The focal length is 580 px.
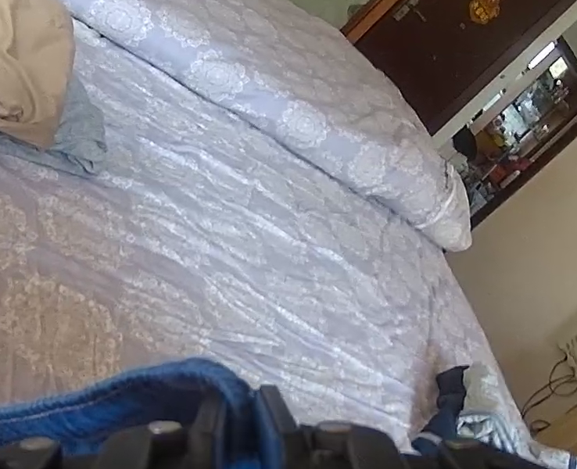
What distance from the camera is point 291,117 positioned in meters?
1.025

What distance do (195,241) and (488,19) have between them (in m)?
2.506

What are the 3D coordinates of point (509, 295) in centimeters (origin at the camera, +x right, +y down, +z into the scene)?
(86.9, 22.9, 216.9)

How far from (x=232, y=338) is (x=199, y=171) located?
28.4 centimetres

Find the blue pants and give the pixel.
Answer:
(49, 427)

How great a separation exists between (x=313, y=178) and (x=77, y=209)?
2.036 feet

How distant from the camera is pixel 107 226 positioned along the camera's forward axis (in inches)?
21.17

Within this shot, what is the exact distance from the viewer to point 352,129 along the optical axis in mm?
1121

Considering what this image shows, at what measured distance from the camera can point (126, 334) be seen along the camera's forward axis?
0.458 meters

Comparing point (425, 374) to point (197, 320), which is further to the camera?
point (425, 374)

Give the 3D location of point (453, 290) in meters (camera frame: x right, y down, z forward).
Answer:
(0.373, 0.123, 1.274)

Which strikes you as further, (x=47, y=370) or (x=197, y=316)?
(x=197, y=316)

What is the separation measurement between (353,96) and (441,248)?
42.9cm

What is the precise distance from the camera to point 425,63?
268.7cm

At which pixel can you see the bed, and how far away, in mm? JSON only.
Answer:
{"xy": [159, 259], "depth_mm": 562}

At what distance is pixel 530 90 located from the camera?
309.2cm

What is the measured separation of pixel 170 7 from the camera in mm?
916

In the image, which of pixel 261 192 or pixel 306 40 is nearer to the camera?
pixel 261 192

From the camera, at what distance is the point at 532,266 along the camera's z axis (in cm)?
215.5
